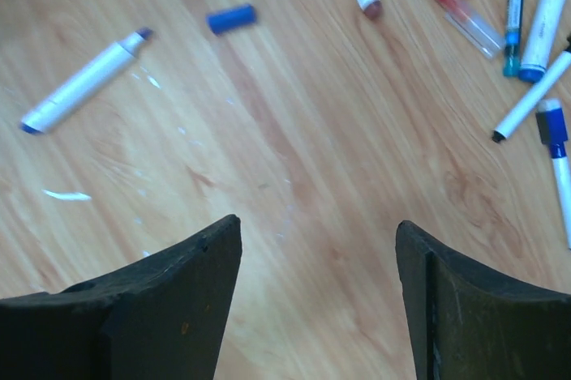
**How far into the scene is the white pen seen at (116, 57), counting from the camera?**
About 23 cm.

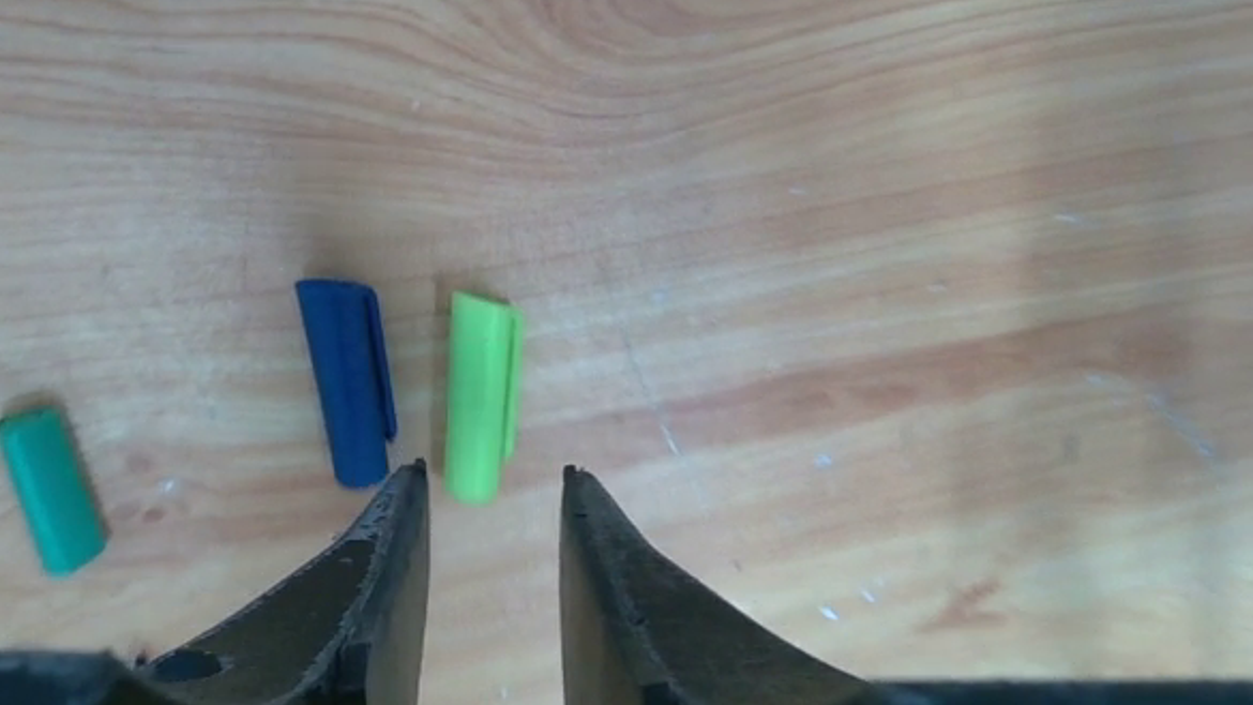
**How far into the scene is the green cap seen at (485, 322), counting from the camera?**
About 17 cm.

